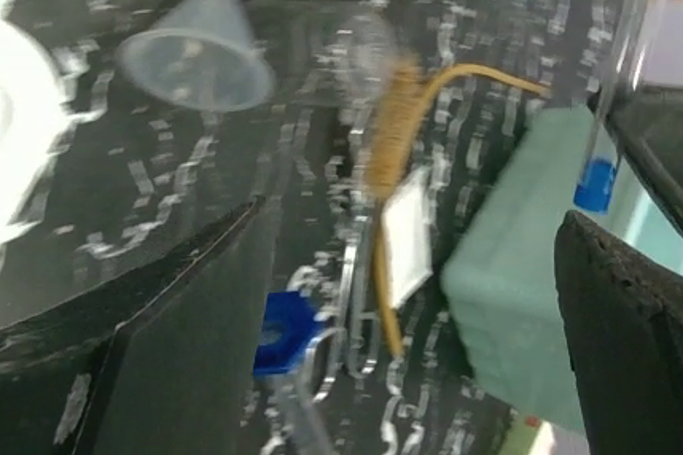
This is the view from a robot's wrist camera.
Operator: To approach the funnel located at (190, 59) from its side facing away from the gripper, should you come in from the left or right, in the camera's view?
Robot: left
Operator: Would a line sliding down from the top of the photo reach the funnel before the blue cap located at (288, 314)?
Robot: yes
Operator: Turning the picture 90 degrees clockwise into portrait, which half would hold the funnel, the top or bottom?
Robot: top
